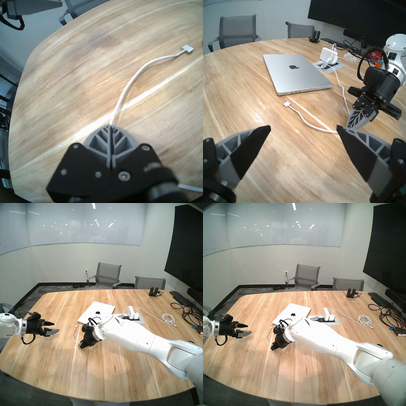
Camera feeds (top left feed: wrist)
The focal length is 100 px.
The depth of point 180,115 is 104 millimetres.
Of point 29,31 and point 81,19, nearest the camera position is point 81,19.
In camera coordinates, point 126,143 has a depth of 88 millimetres.
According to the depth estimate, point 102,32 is 250 millimetres from the camera.
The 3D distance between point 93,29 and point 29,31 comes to 1493 millimetres.
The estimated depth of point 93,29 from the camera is 281 millimetres.
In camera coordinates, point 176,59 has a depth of 135 millimetres.
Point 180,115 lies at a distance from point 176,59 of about 93 millimetres.
